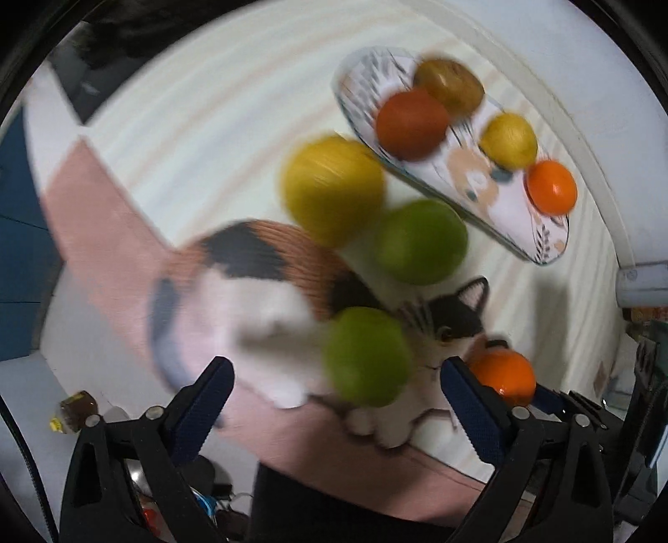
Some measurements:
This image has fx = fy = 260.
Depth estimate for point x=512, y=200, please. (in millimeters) In this image, the depth of point x=512, y=200 is roughly 198 mm.
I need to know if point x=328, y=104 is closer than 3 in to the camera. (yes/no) No
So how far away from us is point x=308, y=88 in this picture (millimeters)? In camera coordinates, point x=308, y=88 has a depth of 177 mm.
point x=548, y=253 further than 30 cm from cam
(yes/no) No
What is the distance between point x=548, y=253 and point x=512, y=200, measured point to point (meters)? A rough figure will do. Point x=548, y=253 and point x=512, y=200 are 0.06 m apart.
